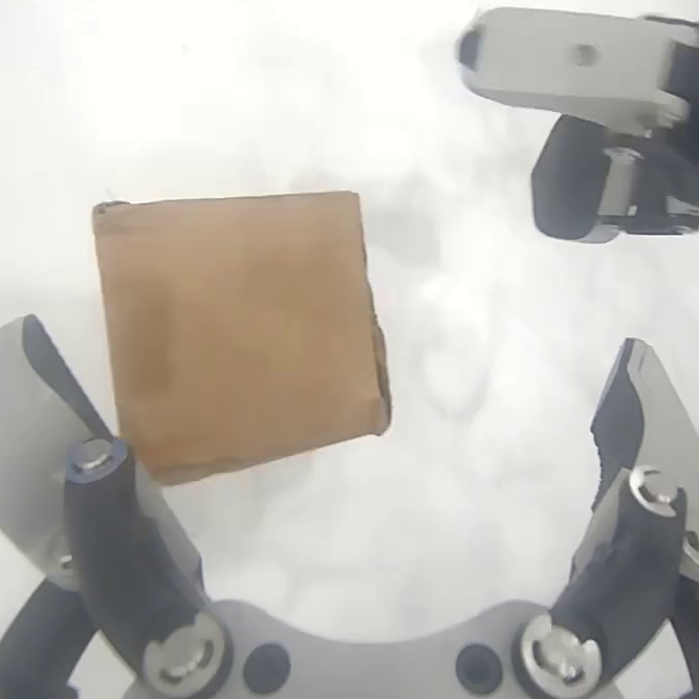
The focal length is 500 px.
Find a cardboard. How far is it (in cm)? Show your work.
Location: (244, 339)
Edge pixels: (109, 347), (373, 313)
Apparent size = √((373 − 109)² + (347 − 313)²) = 266 px
Actual size ≈ 7.9 cm
Distance = focal length × actual size ÷ apparent size = 500 × 7.9 ÷ 266 = 14.8 cm
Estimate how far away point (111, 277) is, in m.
0.139
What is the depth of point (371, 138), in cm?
26.5
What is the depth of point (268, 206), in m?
0.154
